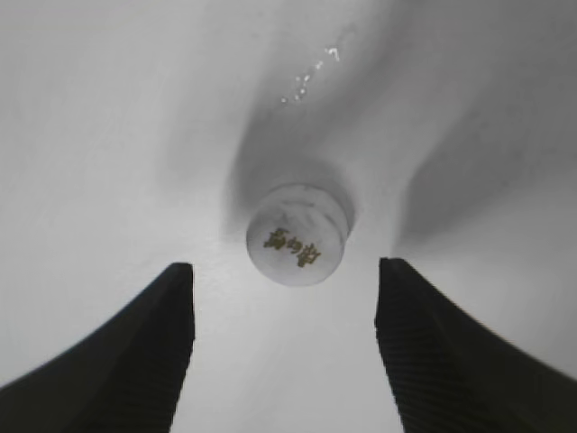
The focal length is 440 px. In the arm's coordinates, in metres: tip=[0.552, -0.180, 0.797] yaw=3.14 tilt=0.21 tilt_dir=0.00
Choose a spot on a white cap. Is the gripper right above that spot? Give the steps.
White cap: at (297, 233)
Where the gripper would land: (292, 273)
Offset right in the picture ~ 0.002 m
Offset up in the picture ~ 0.013 m
Picture right, in the arm's axes = (cos(yaw), sin(yaw)) = (cos(3.14), sin(3.14)) = (-1.000, 0.002)
Picture up, in the arm's axes = (-sin(yaw), cos(yaw)) = (-0.002, -1.000)
Move = offset right * picture right + offset up * picture up = 0.002 * (-1.000, 0.002) + 0.013 * (-0.002, -1.000) = (-0.002, -0.013) m
New position = tip + move = (0.552, -0.180) + (-0.002, -0.013) = (0.550, -0.193) m
Distance to move = sqrt((-0.002)**2 + (-0.013)**2) = 0.013 m
Lined up (within 0.02 m)? 0.013 < 0.02, so yes
